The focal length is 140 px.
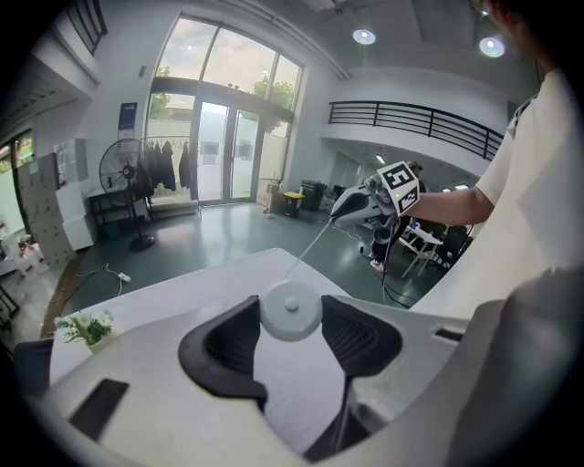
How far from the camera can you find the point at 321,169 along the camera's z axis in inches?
207.42

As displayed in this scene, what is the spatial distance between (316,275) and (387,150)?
5477mm

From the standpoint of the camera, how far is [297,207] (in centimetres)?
359.2

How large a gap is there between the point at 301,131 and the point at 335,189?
3.250 m

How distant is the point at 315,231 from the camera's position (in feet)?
10.185

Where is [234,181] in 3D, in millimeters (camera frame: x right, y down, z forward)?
(-1533, -1378, 3518)

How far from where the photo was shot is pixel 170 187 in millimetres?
2013

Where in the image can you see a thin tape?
[318, 237]

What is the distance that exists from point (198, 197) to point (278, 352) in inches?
142.19

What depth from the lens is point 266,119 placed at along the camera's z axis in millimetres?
3260

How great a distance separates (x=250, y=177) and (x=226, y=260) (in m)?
2.863

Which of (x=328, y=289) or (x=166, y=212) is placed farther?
(x=166, y=212)

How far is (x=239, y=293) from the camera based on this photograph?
0.493 m

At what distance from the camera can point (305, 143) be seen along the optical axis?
4199 millimetres

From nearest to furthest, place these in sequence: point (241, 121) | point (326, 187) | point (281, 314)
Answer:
point (281, 314)
point (241, 121)
point (326, 187)

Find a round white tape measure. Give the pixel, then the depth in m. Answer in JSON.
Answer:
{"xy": [289, 311], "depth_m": 0.094}

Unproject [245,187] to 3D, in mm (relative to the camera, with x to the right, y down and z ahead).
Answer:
(-1313, -1282, 3837)

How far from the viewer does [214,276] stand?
0.534m

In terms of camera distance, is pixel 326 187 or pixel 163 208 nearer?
pixel 163 208
